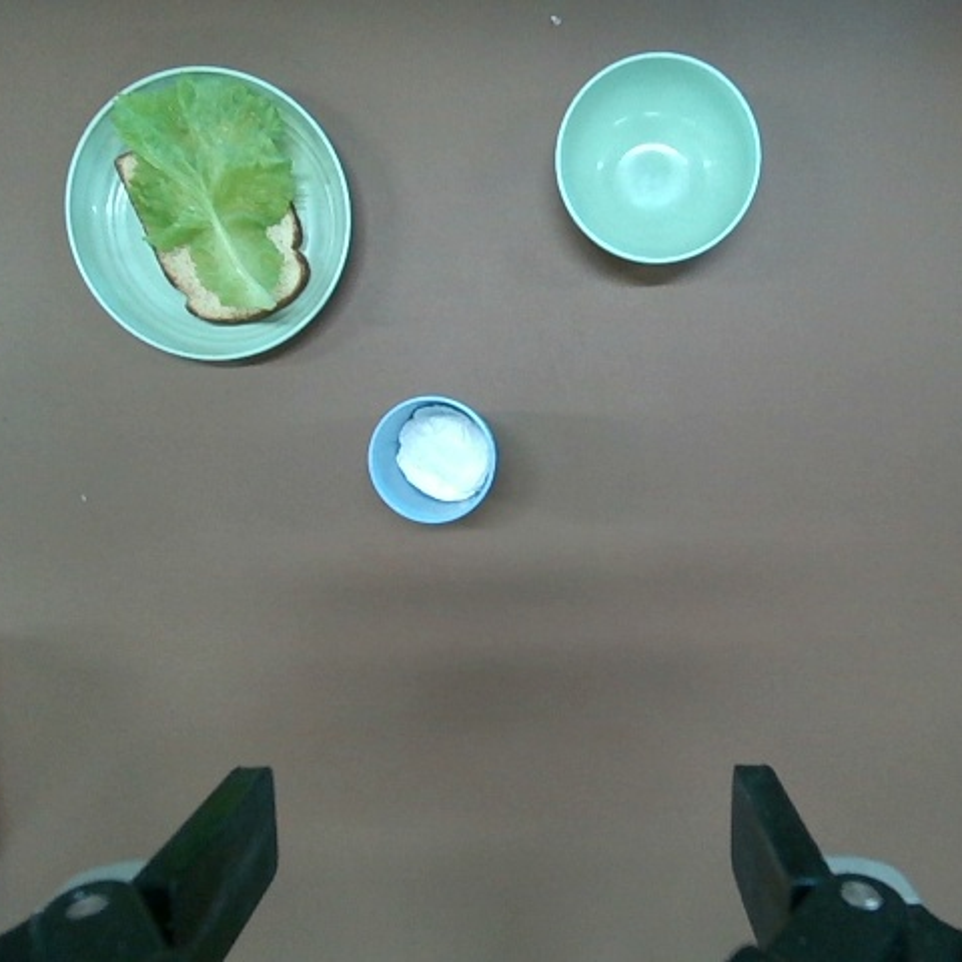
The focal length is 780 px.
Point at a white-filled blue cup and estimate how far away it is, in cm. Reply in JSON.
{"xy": [421, 510], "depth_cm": 52.0}
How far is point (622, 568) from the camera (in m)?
0.593
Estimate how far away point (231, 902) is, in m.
0.130
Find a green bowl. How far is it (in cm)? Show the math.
Position in the image: (658, 161)
Opposite edges: (659, 53), (659, 261)
Span in pixels = 261 - 53 = 208 px
Physical span ≈ 13.3 cm
Distance from the camera = focal length * physical span / span in pixels = 780 * 13.3 / 208 = 49.9 cm
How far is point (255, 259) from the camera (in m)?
0.532
